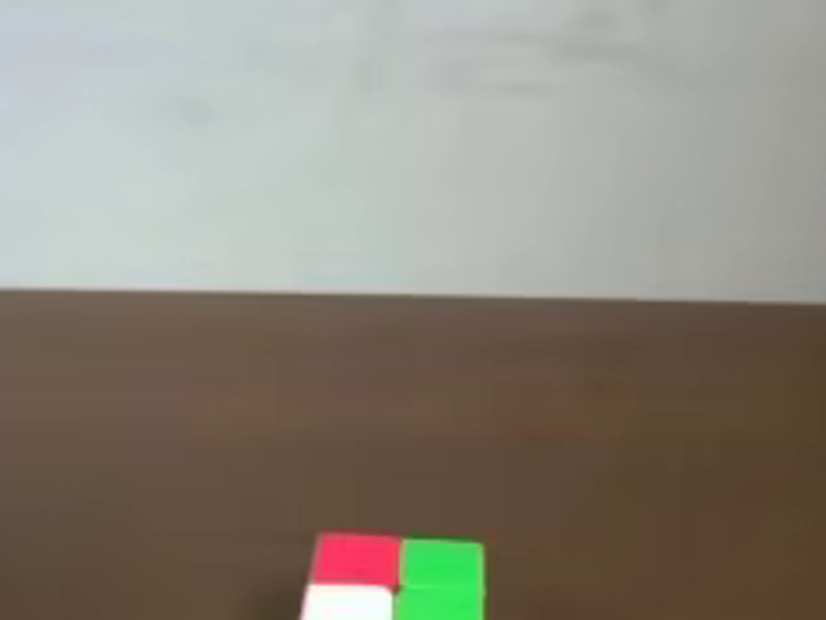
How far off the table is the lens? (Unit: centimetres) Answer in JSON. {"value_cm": 24.6}
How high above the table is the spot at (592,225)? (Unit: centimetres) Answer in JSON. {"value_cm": 4.3}
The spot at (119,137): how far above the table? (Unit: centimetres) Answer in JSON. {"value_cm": 8.0}
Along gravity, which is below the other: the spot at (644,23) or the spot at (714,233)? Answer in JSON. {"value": "spot at (714,233)"}
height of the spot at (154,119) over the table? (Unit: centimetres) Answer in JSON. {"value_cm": 9.0}
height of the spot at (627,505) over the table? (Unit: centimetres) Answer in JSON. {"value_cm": 0.0}
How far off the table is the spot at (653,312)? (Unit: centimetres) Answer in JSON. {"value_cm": 0.0}
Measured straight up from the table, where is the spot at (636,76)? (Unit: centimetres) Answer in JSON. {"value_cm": 12.1}
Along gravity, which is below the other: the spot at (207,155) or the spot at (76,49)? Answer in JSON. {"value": "spot at (207,155)"}
